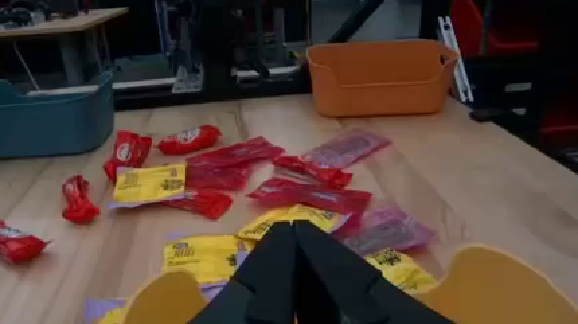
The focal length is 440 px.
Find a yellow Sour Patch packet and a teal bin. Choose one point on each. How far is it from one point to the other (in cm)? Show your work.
Yellow Sour Patch packet: pixel (200, 254), depth ≈ 35.6 cm
Teal bin: pixel (12, 124), depth ≈ 54.7 cm
Gap across the image ≈ 28.8 cm
Depth gap = 54.7 − 35.6 = 19.1 cm
Distance = √(gap across the image² + depth gap²) = √(28.8² + 19.1²) = 34.6 cm
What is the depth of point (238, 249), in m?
0.368
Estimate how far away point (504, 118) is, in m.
0.574
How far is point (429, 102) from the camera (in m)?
0.603
